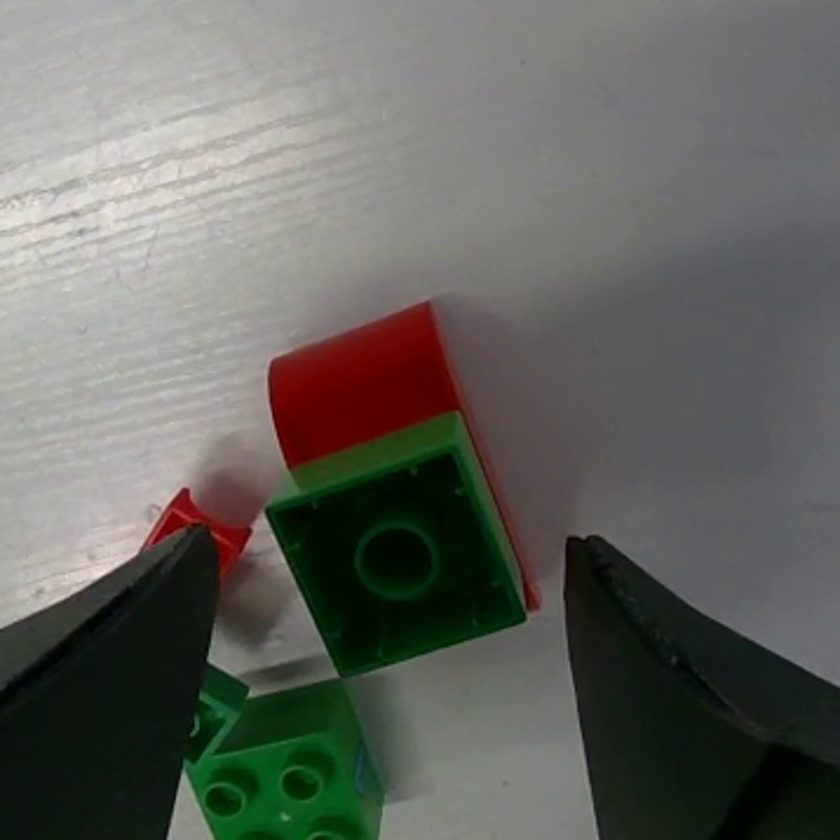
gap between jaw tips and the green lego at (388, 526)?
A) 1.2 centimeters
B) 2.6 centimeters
A) 1.2 centimeters
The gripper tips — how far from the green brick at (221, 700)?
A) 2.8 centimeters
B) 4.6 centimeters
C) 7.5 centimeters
B) 4.6 centimeters
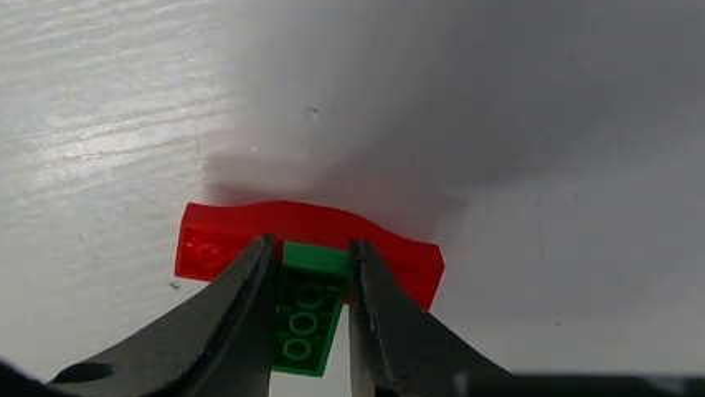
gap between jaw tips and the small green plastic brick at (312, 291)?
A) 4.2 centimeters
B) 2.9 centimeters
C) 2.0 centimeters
A) 4.2 centimeters
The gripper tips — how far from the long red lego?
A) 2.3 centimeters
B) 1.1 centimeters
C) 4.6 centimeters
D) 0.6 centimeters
A) 2.3 centimeters
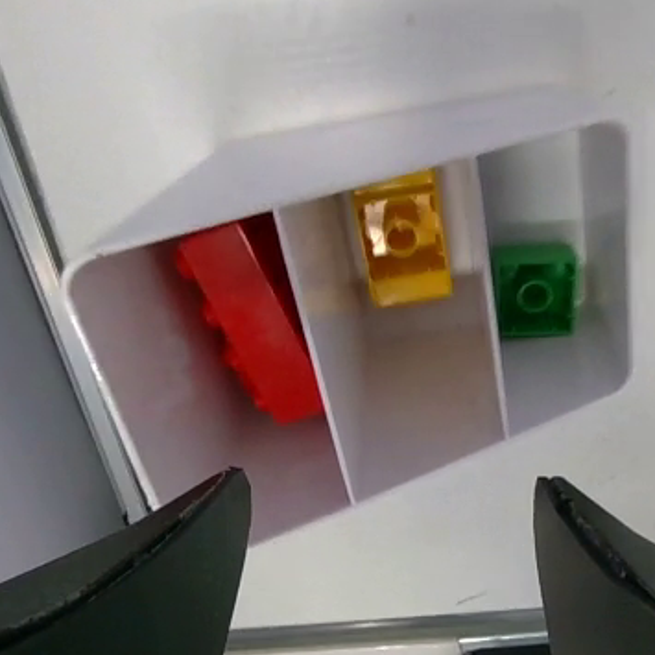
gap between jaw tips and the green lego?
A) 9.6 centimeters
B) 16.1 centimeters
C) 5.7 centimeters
B) 16.1 centimeters
